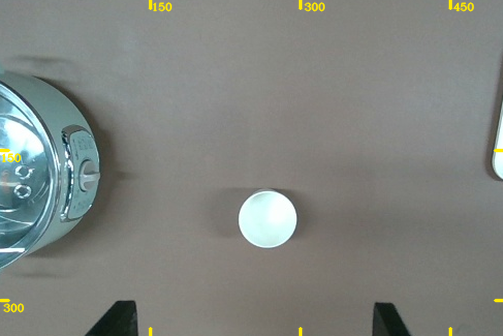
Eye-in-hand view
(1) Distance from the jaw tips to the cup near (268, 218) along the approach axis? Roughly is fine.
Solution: around 0.37 metres
